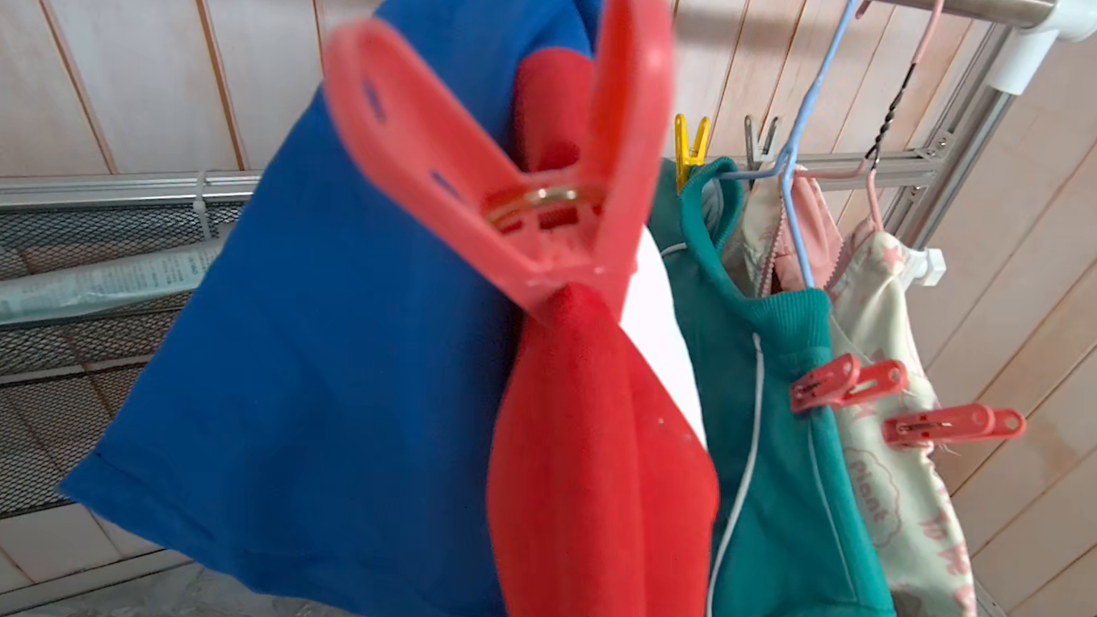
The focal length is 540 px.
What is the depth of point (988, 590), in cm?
74.6
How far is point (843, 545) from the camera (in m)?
0.21
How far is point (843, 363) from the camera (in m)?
0.22
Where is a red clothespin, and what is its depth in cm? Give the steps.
Location: (839, 385)
Endpoints: (791, 392), (904, 367)
Apparent span = √((904 - 791)² + (392 - 367)²) = 116 px
True span ≈ 4.7 cm
Distance = focal length · true span / apparent span = 540 · 4.7 / 116 = 21.9 cm
